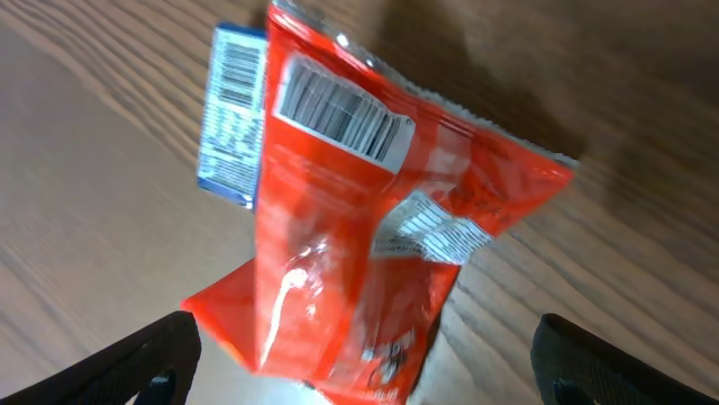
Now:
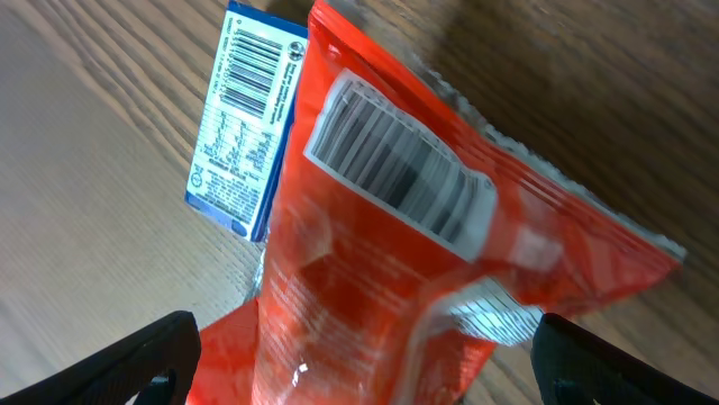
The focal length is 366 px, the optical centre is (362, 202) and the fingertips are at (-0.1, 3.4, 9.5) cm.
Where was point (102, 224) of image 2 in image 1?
[132, 223]
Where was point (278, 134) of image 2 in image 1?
[263, 118]
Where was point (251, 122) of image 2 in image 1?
[243, 112]
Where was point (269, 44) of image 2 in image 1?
[250, 51]
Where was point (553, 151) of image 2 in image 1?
[475, 103]
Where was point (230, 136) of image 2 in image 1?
[228, 126]
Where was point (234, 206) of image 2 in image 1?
[236, 182]
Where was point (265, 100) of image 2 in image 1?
[252, 94]
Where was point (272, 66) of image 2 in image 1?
[254, 68]
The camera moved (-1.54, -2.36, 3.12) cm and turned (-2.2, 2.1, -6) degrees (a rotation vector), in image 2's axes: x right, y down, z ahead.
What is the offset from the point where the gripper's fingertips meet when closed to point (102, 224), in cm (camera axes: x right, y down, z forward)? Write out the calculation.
In image 1: (132, 223)
Lens distortion: small
With the camera's turn undone = (132, 223) rotated by (2.2, -2.1, 6) degrees = (113, 184)
Shift in y = 184 - 224 = -40 px
Pixels from centre = 184 - 202 = -18 px
Depth = (focal length × move down - pixels from centre × move ahead) / shift = (366 × (-2.36) - (-18) × 3.12) / (-40) = (-863.76 - (-56.16)) / (-40) = -807.6 / (-40) = 20.2 cm
Right of the camera ≈ -14.5 cm
Down from the camera ≈ 1.2 cm
Offset = (right, down, depth) - fingertips = (-14.5, 1.2, 20.2) - (-0.1, 3.4, 9.5) = (-14.4, -2.2, 10.7) cm
Would the fingertips close on that exact spot? no
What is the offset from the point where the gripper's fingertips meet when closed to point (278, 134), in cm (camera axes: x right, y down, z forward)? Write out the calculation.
In image 1: (263, 118)
Lens distortion: small
With the camera's turn undone = (263, 118) rotated by (2.2, -2.1, 6) degrees = (258, 91)
Shift in y = 91 - 134 = -43 px
Pixels from centre = 91 - 202 = -111 px
Depth = (focal length × move down - pixels from centre × move ahead) / shift = (366 × (-2.36) - (-111) × 3.12) / (-43) = (-863.76 - (-346.32)) / (-43) = -517.44 / (-43) = 12.0 cm
Right of the camera = (x - centre x) × depth / focal length = (278 - 362) × 12.0 / 366 = -2.8 cm
Down from the camera = (y - centre y) × depth / focal length = (134 - 202) × 12.0 / 366 = -2.2 cm
Offset = (right, down, depth) - fingertips = (-2.8, -2.2, 12.0) - (-0.1, 3.4, 9.5) = (-2.7, -5.6, 2.5) cm
Would the fingertips close on that exact spot? no
